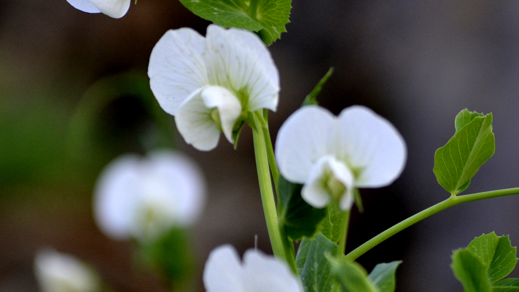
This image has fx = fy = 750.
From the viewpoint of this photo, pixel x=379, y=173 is 19.0 centimetres away.
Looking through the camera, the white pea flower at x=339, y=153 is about 19.6 centimetres away.
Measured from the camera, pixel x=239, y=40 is 20.8 centimetres away.
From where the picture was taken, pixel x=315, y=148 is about 19.3 centimetres away.
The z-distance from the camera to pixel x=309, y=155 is 19.3 centimetres.
